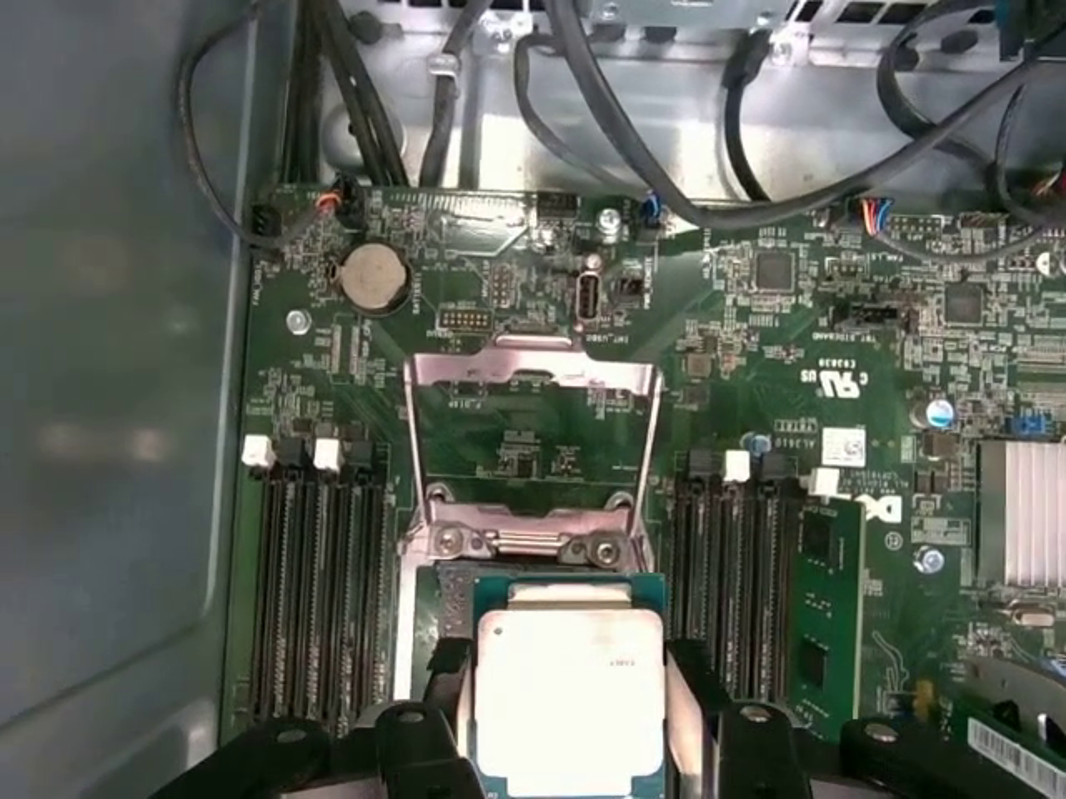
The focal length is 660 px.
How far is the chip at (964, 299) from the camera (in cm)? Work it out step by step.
True size ≈ 1.3 cm
Edge pixels: (964, 282), (964, 323)
Apparent size = 323 - 282 = 41 px
Distance from the camera = focal length * true size / apparent size = 660 * 1.3 / 41 = 20.9 cm
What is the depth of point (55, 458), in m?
0.13
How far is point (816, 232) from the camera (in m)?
0.20
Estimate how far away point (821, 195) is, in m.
0.20
